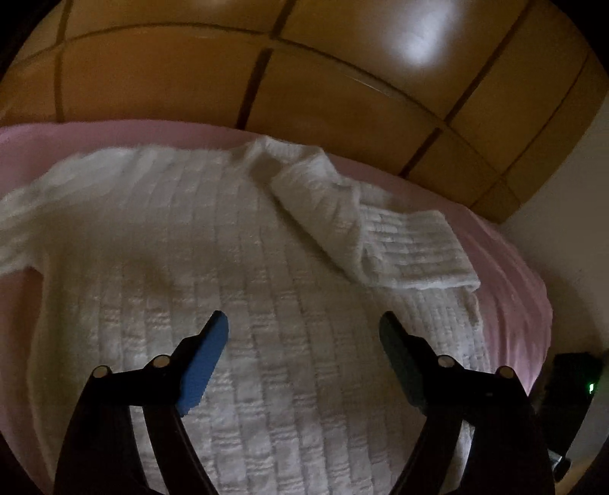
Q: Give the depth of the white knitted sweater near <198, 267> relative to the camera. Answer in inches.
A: I'd estimate 6.9 inches.
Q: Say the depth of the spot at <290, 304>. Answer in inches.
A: That's 7.3 inches.
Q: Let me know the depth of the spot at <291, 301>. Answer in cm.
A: Looks like 18.7 centimeters.
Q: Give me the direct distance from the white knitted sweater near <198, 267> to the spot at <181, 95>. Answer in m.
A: It's about 0.316 meters.
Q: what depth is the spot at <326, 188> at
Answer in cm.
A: That's 25.2 centimeters.
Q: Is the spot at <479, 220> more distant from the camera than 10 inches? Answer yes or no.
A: yes
